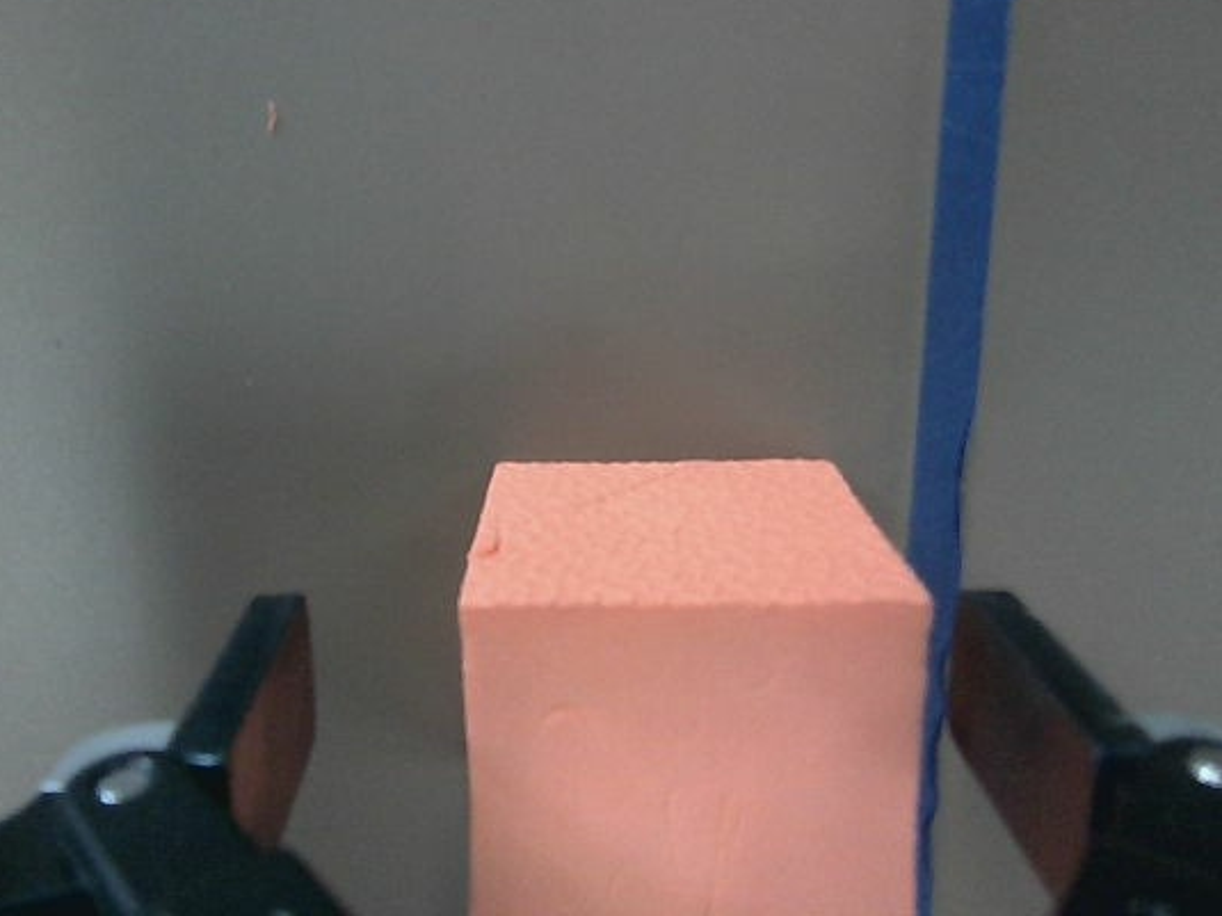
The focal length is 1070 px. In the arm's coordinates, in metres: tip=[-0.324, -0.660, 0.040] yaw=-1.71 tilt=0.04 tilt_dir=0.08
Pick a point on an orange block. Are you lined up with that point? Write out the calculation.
Orange block: at (697, 636)
Going straight down, the gripper lands at: (627, 623)
Offset right in the image ≈ 0.008 m
Offset up in the image ≈ 0.009 m
Image right, in the arm's axes = (cos(yaw), sin(yaw)) = (cos(-1.71), sin(-1.71)) = (-0.139, -0.990)
Image up, in the arm's axes = (-sin(yaw), cos(yaw)) = (0.990, -0.139)
Move = offset right × image right + offset up × image up = 0.008 × (-0.139, -0.990) + 0.009 × (0.990, -0.139) = (0.008, -0.009) m
Target = tip + move = (-0.324, -0.660) + (0.008, -0.009) = (-0.316, -0.669) m
Length of the move = √(0.008² + (-0.009)²) = 0.012 m
Lined up (within 0.02 m)? 0.012 < 0.02, so yes
